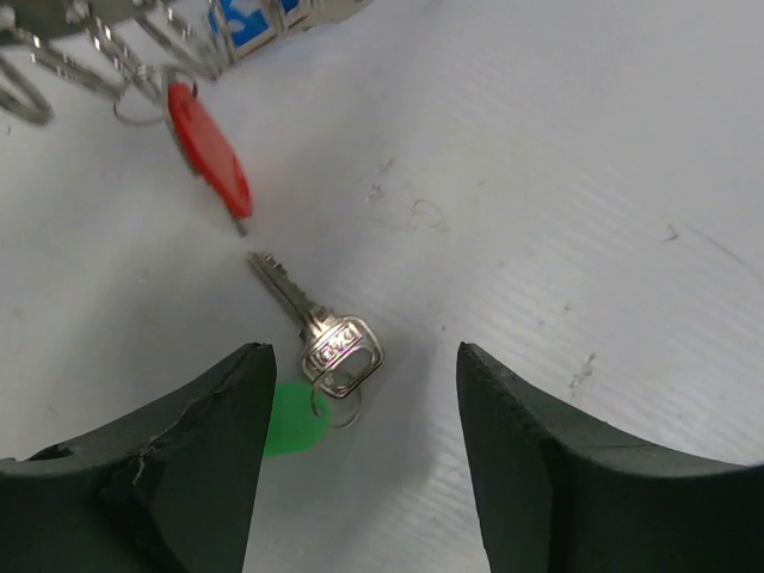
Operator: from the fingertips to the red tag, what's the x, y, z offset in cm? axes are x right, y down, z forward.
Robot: -4.5, -5.9, 0.0
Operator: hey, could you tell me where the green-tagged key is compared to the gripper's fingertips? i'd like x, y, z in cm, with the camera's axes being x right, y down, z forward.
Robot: -1.8, 2.1, 0.1
